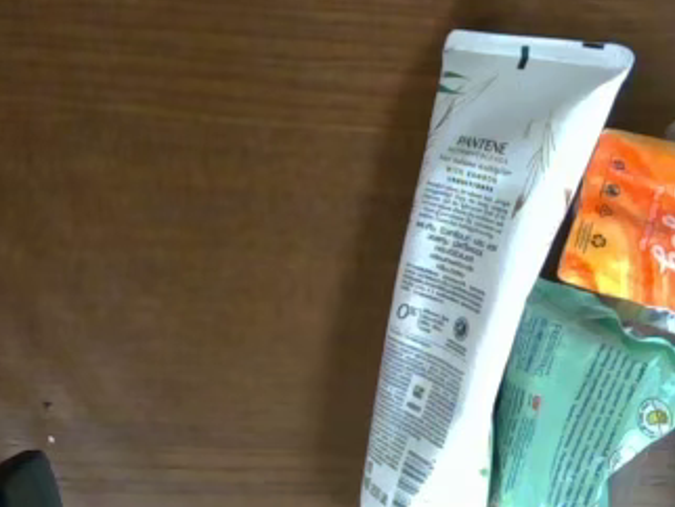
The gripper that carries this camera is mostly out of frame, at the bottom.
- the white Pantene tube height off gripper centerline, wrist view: up: 0.017 metres
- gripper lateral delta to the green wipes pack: right: 0.068 metres
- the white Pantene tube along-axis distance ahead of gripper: 0.160 metres
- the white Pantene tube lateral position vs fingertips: right: 0.043 metres
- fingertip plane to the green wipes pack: 0.115 metres
